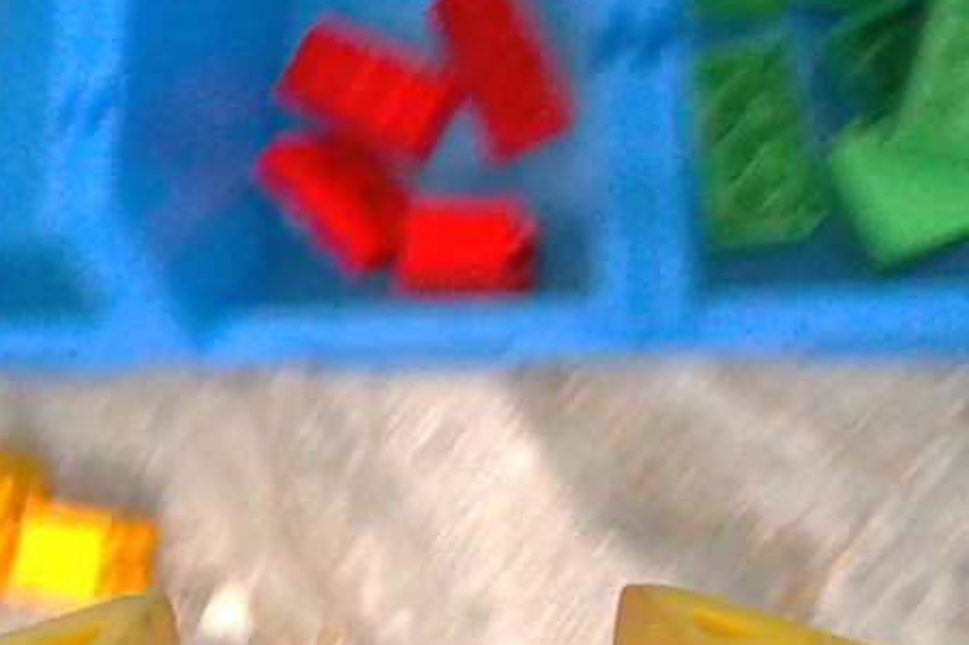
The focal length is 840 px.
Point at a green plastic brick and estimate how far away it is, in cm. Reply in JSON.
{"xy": [759, 178], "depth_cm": 26.7}
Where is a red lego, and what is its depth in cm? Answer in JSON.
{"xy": [483, 18], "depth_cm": 30.1}
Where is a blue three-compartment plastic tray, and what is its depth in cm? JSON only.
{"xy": [26, 13], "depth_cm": 39.7}
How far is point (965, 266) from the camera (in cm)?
26.0
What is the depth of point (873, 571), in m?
0.258
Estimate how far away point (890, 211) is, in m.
0.240
